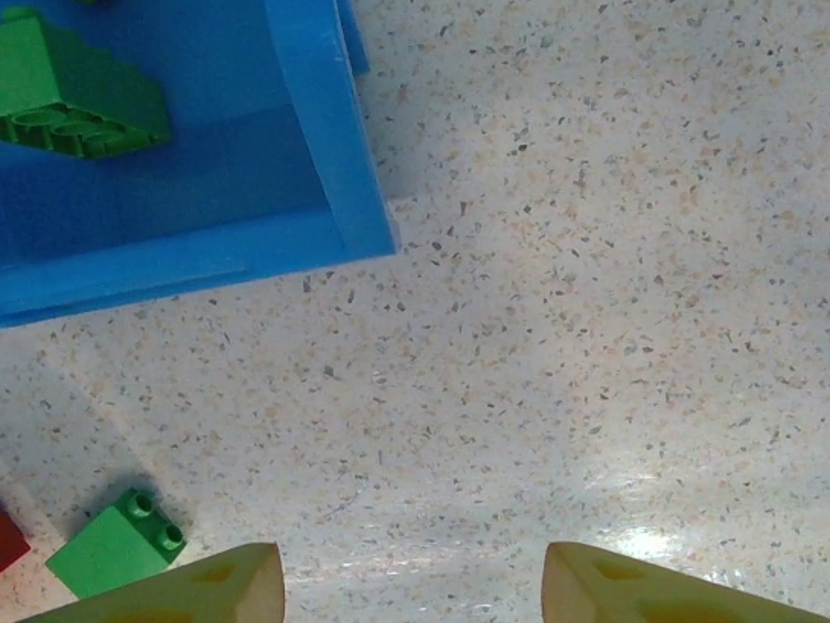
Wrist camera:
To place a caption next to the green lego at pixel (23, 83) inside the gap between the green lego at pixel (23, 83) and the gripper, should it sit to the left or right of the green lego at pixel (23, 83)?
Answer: Right.
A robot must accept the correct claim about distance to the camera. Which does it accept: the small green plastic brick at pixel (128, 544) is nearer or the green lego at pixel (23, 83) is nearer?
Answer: The green lego is nearer.
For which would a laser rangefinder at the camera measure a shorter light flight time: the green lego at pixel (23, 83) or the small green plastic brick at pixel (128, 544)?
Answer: The green lego.
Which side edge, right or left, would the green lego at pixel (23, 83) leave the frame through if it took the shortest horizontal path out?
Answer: Left.
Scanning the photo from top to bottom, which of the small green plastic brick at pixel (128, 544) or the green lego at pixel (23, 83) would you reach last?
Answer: The small green plastic brick.
